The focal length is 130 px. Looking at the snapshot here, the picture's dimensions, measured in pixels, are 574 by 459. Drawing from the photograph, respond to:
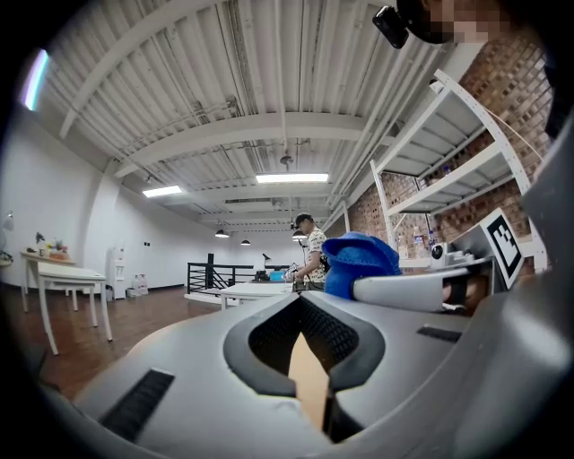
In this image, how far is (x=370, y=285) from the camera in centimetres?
8.7

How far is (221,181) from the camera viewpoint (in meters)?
2.832

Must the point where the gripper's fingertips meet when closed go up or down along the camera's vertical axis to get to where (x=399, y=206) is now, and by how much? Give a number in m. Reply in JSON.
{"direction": "up", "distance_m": 0.201}

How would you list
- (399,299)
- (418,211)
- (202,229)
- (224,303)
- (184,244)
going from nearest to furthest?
1. (399,299)
2. (418,211)
3. (224,303)
4. (184,244)
5. (202,229)

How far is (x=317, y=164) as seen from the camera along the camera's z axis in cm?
249.5

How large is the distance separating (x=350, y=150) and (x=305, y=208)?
7.455 feet

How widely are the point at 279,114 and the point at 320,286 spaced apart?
2.104 metres

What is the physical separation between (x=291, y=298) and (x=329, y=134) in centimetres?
188.8

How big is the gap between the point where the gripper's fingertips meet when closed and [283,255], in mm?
4239

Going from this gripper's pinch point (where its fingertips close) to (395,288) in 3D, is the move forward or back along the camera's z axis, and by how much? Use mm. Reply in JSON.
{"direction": "back", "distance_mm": 33}

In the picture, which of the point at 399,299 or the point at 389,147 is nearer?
the point at 399,299

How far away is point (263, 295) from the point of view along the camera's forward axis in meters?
1.249

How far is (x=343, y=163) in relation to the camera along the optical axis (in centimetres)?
241.8

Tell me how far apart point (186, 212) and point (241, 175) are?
2565 millimetres

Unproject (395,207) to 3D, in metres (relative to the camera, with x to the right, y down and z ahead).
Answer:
(0.778, -0.146, 0.905)

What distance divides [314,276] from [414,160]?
1.468 meters

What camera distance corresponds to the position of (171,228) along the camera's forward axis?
3.084 meters

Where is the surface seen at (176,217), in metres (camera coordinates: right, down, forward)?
(-3.530, -0.266, 3.257)

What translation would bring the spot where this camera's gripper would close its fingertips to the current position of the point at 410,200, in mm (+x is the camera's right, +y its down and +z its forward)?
(781, -232, 649)

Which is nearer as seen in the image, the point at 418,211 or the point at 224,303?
the point at 418,211

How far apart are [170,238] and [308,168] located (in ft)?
13.389

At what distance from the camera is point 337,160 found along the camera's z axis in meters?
2.359

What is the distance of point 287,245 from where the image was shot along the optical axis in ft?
14.174

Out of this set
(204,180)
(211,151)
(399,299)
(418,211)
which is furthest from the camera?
(204,180)

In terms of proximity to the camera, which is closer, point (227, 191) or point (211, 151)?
point (211, 151)

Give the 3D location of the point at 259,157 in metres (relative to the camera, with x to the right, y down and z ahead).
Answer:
(-0.650, -1.260, 2.268)

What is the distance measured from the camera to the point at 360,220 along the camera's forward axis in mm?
2788
